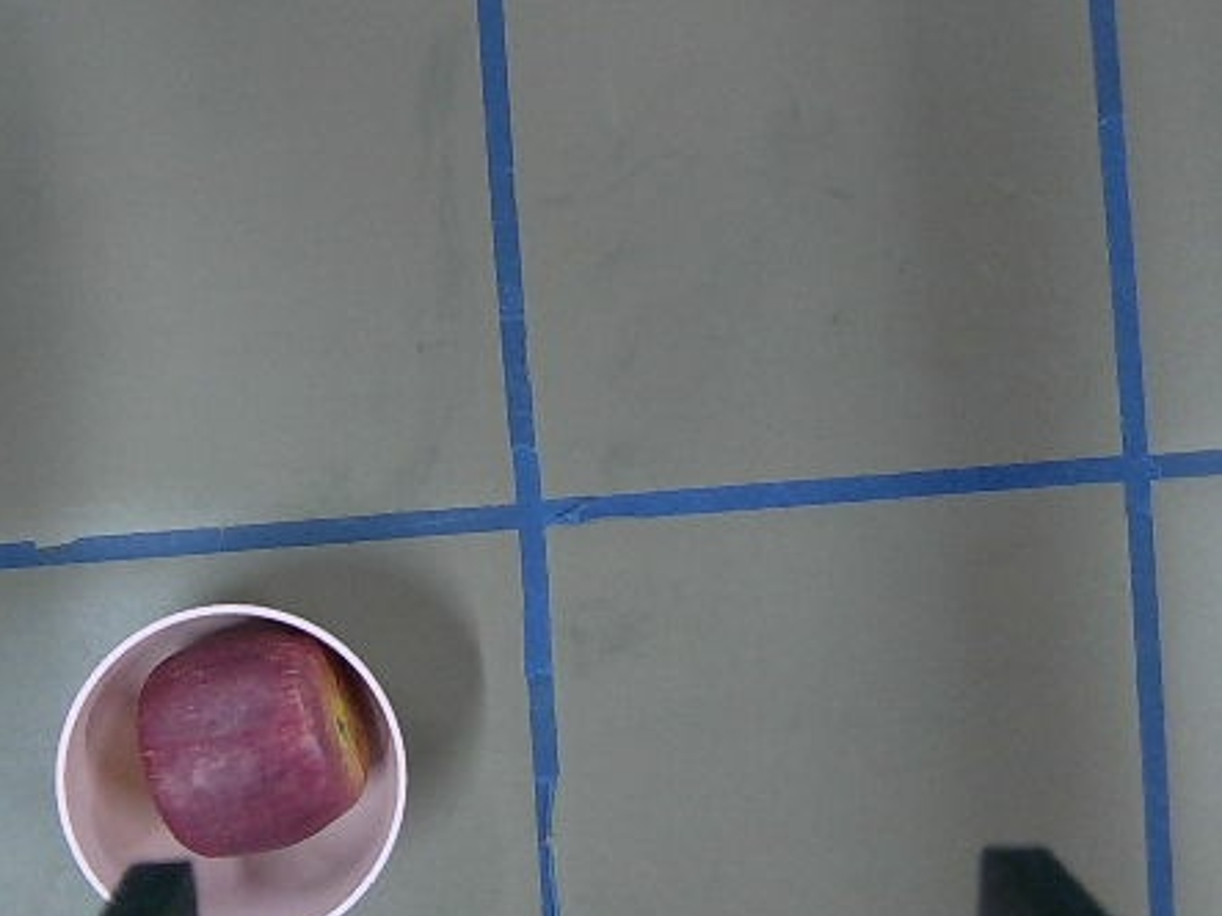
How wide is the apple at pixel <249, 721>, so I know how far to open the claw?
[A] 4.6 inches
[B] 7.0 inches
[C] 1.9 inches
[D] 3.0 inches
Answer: D
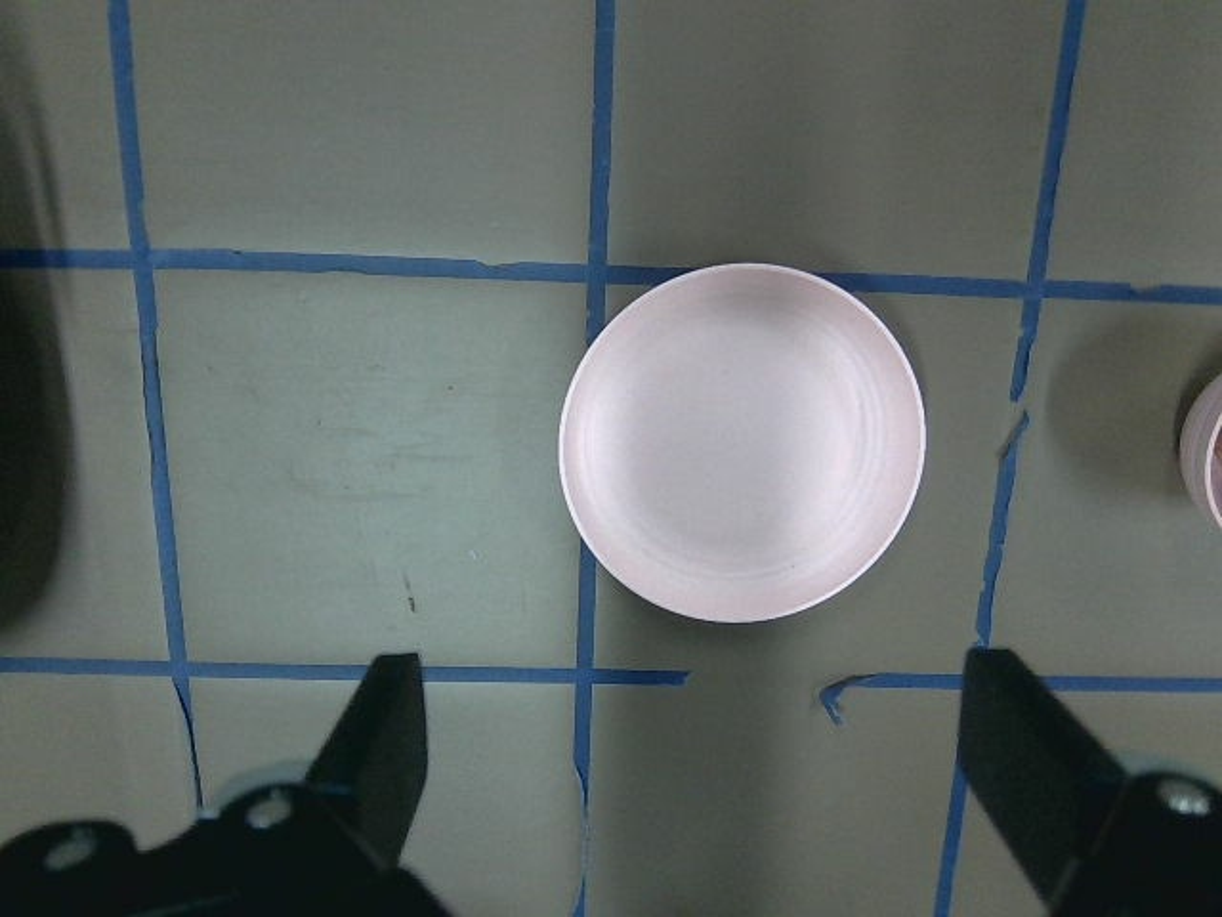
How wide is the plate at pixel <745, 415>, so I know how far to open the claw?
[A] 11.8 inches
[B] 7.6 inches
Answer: B
